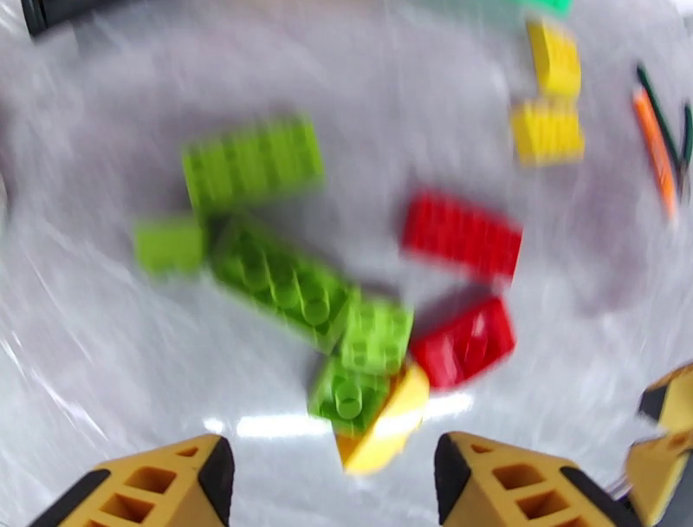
The distance between the lens and the spot at (78, 75) is 15.2 centimeters.
The estimated depth of the spot at (416, 72) from the camera is 18.2 centimeters.
The spot at (188, 483) has a depth from the camera of 6.3 centimeters.
Relative to the camera, the spot at (493, 390) sits at a depth of 20.7 centimeters.
Measured point to point, the spot at (332, 237) and the spot at (188, 483) are 14.0 centimeters apart.
Along the camera's viewing axis, the spot at (594, 283) is 21.4 centimeters out.
The estimated distance from the spot at (359, 367) to the spot at (493, 390) is 10.1 centimeters.
The spot at (78, 75) lies at a distance from the spot at (416, 72) of about 20.7 centimeters.
